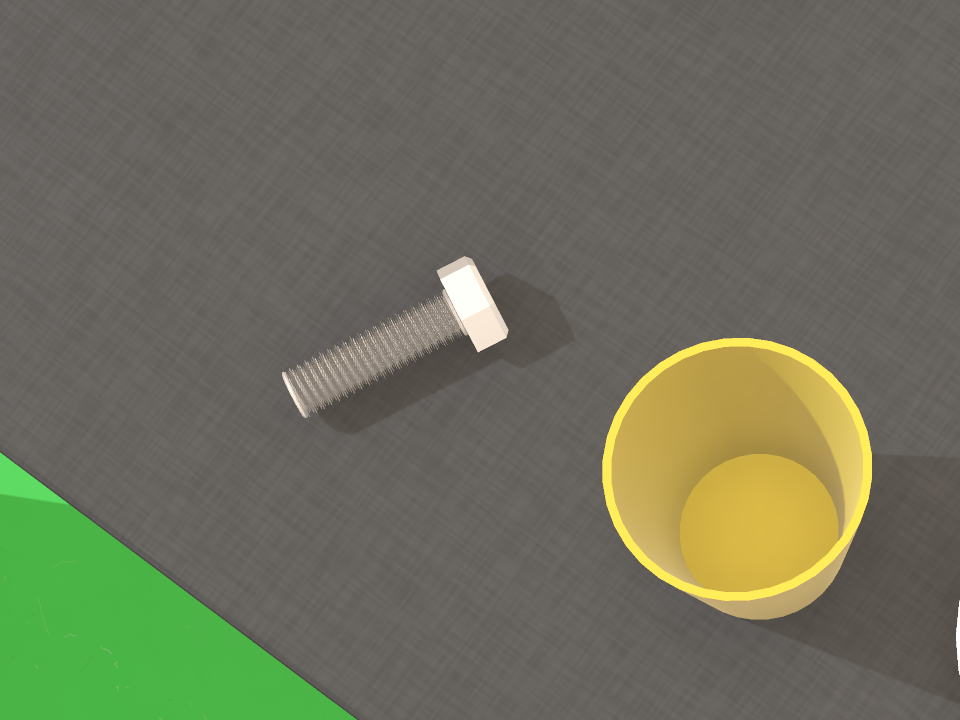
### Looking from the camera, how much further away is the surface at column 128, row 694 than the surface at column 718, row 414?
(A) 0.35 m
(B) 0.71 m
B

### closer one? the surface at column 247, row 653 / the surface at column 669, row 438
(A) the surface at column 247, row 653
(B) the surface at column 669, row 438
B

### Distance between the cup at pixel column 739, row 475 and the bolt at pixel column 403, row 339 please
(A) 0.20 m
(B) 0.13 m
B

